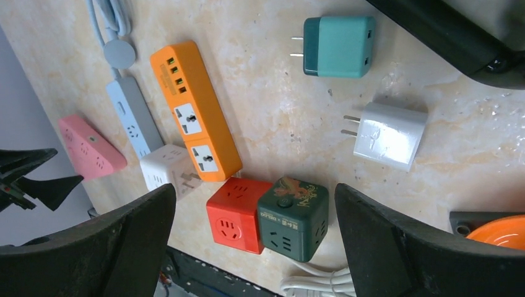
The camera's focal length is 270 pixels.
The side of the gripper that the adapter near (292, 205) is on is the right.
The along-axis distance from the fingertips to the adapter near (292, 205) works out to 40 millimeters.
